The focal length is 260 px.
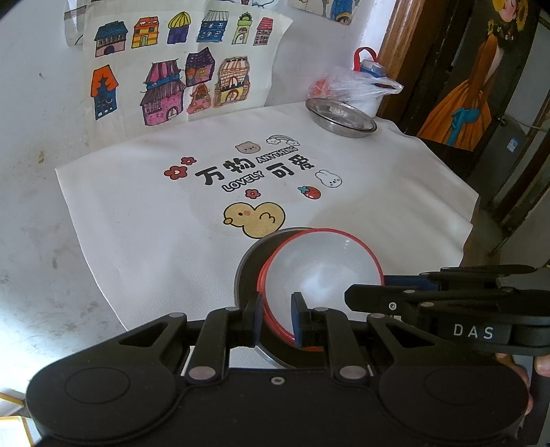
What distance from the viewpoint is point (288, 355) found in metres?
0.15

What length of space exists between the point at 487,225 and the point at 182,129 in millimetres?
2399

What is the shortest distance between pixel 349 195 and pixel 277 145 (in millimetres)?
147

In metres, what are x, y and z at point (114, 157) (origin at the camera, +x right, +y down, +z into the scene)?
(-0.240, -0.118, 0.309)

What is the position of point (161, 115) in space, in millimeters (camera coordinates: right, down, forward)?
(-196, -205, 366)

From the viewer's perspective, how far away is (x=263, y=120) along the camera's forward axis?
465 mm

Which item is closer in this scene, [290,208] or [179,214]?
[179,214]

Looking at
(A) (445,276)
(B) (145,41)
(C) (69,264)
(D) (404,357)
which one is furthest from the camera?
(C) (69,264)

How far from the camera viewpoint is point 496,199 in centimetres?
170.4

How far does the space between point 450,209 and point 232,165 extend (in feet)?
1.29

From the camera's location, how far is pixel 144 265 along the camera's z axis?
0.22 m

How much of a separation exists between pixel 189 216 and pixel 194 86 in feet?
0.84

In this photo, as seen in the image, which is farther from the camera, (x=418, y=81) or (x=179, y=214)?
(x=418, y=81)

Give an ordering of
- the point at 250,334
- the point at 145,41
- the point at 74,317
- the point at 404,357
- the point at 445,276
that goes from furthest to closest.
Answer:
the point at 74,317 → the point at 145,41 → the point at 445,276 → the point at 250,334 → the point at 404,357

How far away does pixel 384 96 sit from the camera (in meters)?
0.63

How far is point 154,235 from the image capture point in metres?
0.24

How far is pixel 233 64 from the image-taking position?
39.3 cm

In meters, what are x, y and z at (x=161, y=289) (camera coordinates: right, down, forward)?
(-0.102, 0.046, 0.207)

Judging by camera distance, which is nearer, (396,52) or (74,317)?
(74,317)

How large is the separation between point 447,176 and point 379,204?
0.31 m

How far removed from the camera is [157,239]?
0.793 ft

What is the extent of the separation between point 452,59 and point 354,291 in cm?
102.7

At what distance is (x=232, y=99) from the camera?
1.471 feet
